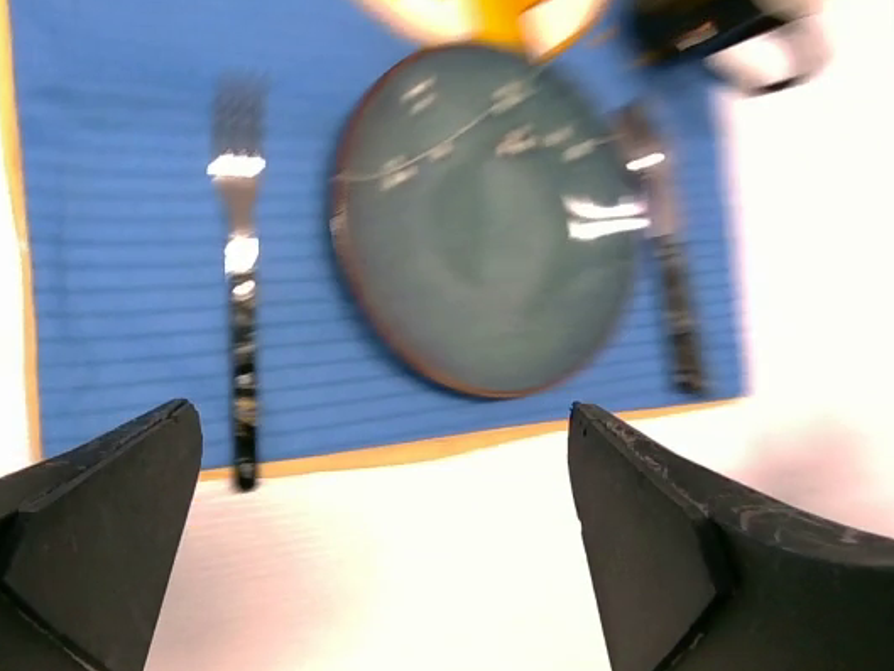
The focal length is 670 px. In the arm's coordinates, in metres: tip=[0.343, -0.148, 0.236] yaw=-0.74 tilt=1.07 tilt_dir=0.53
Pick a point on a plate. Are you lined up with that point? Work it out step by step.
Plate: at (490, 210)
Spot straight below the gripper: (197, 416)
Gap right in the image: about 0.171 m
Gap up in the image: about 0.128 m
Image right, in the arm's axes = (cos(yaw), sin(yaw)) = (cos(-0.74), sin(-0.74)) = (0.738, -0.674)
Image up, in the arm's axes = (-sin(yaw), cos(yaw)) = (0.674, 0.738)
Move = gap right * image right + gap up * image up = 0.171 * (0.738, -0.674) + 0.128 * (0.674, 0.738) = (0.212, -0.021) m
Goal = tip + move = (0.343, -0.148) + (0.212, -0.021) = (0.555, -0.169) m
Distance to move = sqrt(0.212^2 + (-0.021)^2) = 0.213 m
Lined up (within 0.02 m)? 0.213 >= 0.02, so no
